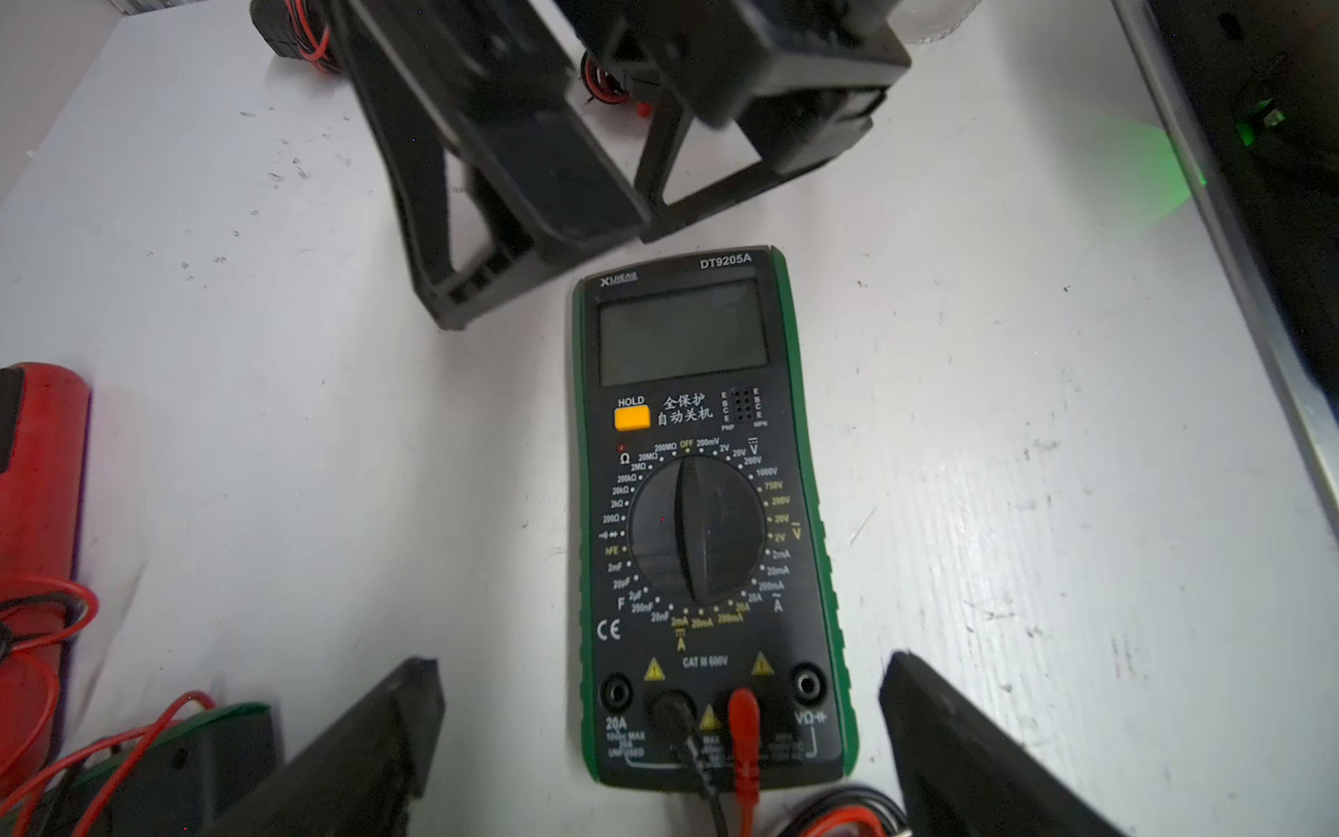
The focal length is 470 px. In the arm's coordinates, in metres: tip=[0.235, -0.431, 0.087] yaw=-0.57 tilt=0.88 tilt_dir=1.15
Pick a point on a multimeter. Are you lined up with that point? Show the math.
Multimeter: pixel (707, 522)
Spot straight below the gripper: (691, 658)
Offset right in the picture ≈ 0.007 m
Offset up in the picture ≈ 0.037 m
Picture right, in the arm's axes = (cos(yaw), sin(yaw)) = (cos(-0.57), sin(-0.57)) = (0.842, -0.540)
Picture up, in the arm's axes = (-sin(yaw), cos(yaw)) = (0.540, 0.842)
Move = offset right · picture right + offset up · picture up = 0.007 · (0.842, -0.540) + 0.037 · (0.540, 0.842) = (0.026, 0.027) m
New position = tip + move = (0.235, -0.431) + (0.026, 0.027) = (0.261, -0.404) m
Distance to move = √(0.026² + 0.027²) = 0.037 m
Lined up (within 0.02 m)? 0.037 ≥ 0.02, so no
